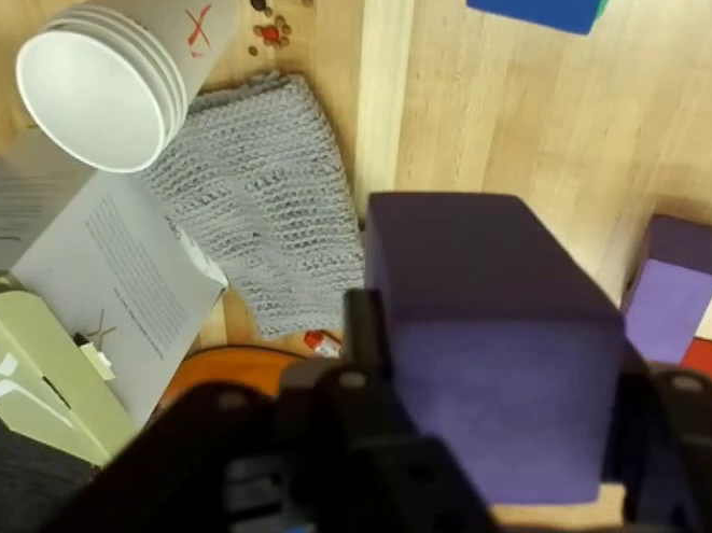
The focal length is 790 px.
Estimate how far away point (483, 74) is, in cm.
41.6
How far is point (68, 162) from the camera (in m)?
0.51
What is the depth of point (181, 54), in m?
0.38
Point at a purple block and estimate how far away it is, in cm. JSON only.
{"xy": [503, 418], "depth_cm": 13.1}
